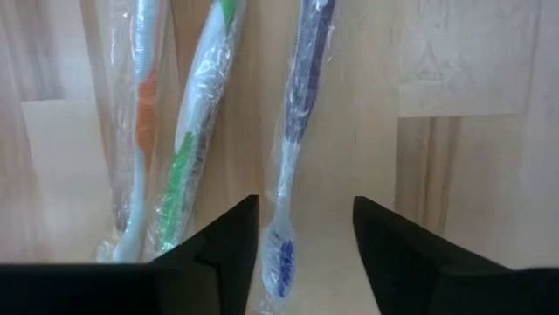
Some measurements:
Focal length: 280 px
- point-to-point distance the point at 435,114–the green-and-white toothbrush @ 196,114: 9 cm.
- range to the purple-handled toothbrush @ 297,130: 12 cm.
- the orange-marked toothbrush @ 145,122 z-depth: 13 cm.
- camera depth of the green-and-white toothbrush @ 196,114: 11 cm.
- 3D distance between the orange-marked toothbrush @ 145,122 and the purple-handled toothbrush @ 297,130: 7 cm.
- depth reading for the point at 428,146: 11 cm.
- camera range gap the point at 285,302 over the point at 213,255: 7 cm.
